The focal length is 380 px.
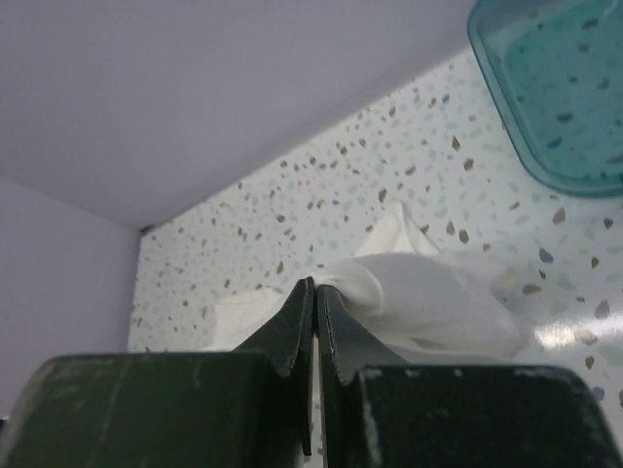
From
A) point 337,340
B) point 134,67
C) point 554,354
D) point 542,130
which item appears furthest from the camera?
point 134,67

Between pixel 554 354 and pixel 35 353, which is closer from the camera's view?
pixel 554 354

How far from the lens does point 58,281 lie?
0.870 metres

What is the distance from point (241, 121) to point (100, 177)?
14.79 inches

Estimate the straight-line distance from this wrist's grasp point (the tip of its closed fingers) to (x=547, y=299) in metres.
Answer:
0.400

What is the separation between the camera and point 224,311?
0.755 m

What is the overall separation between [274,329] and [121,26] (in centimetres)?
66.3

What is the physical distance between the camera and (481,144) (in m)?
0.556

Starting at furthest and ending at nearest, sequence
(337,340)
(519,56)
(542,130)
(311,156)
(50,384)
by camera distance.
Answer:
1. (311,156)
2. (519,56)
3. (542,130)
4. (337,340)
5. (50,384)

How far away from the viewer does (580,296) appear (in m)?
0.424

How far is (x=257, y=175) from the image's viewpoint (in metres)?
0.841

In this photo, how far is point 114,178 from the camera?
2.890ft

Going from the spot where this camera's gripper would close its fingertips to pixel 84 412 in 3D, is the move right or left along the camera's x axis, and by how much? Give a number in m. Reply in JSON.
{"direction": "left", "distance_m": 0.018}

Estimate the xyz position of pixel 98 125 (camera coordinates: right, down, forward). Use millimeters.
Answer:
(-430, -223, 739)

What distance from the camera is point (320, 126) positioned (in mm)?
772

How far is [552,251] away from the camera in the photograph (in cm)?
45.7

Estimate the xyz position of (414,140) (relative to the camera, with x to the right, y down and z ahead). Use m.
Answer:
(0.156, -0.163, 0.628)

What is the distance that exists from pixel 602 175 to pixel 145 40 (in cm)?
67.4

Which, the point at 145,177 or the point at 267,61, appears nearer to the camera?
the point at 267,61

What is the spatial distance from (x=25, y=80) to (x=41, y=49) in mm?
81

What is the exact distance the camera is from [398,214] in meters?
0.598

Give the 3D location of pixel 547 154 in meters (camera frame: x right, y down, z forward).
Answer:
(0.298, -0.112, 0.495)

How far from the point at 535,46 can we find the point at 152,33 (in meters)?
0.580

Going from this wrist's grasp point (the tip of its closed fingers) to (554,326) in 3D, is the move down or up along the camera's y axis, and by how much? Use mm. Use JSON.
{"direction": "down", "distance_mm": 79}

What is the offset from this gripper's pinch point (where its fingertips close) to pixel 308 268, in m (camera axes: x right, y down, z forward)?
(-0.018, 0.032, 0.518)

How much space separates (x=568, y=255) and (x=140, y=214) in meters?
0.962

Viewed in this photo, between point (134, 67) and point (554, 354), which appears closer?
point (554, 354)
